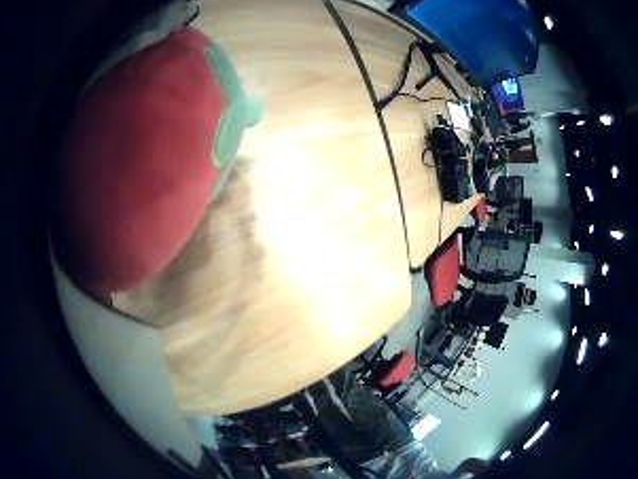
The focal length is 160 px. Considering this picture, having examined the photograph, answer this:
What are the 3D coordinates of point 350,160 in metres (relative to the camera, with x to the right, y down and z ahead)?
(0.035, -0.090, 0.163)

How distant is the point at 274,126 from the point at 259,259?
12.8 cm

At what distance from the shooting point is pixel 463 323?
1774 millimetres

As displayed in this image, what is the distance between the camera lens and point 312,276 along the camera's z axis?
0.173m

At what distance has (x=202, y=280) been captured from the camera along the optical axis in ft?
0.427

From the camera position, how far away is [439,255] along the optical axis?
2.618 feet

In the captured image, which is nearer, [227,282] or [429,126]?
[227,282]

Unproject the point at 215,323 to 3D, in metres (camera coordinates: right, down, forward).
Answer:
(-0.109, 0.090, 0.141)

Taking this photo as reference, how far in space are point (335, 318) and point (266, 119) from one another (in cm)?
23.9

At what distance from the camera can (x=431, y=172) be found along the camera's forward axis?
0.966 feet

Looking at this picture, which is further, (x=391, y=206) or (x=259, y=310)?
(x=391, y=206)

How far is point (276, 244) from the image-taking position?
5.96 inches

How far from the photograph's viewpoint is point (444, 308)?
1.977m

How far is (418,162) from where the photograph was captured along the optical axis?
27.1 cm

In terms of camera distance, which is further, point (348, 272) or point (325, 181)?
point (348, 272)

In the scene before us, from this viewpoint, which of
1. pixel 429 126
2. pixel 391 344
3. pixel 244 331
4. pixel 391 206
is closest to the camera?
pixel 244 331

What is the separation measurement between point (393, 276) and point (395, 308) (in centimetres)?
6.8

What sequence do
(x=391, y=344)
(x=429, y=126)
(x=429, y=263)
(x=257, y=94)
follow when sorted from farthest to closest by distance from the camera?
(x=391, y=344)
(x=429, y=263)
(x=429, y=126)
(x=257, y=94)

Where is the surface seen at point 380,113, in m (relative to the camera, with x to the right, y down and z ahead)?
(0.109, -0.229, 0.217)

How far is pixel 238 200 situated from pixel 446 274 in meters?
1.189

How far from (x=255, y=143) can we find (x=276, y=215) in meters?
0.070

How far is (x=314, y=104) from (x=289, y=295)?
20.7 cm

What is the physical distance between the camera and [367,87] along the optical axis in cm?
20.6
